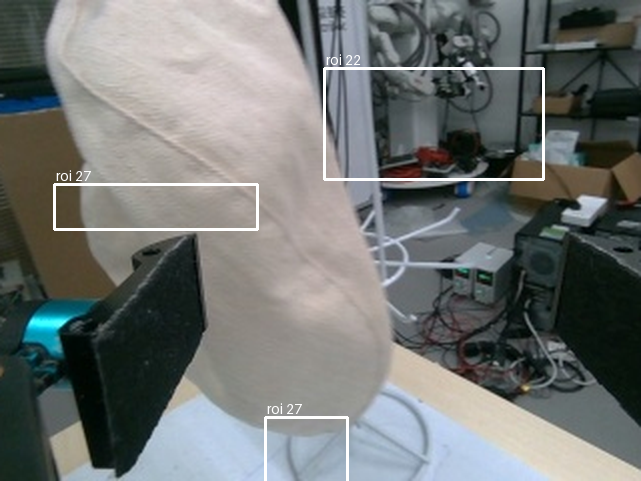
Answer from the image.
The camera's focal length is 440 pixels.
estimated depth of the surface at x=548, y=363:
1.39 meters
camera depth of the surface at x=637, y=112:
2.34 meters
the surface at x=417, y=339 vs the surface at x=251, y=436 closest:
the surface at x=251, y=436
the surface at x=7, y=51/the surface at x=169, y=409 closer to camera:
the surface at x=169, y=409
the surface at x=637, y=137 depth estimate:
2.36 meters
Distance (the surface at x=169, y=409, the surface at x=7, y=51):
2.45 meters
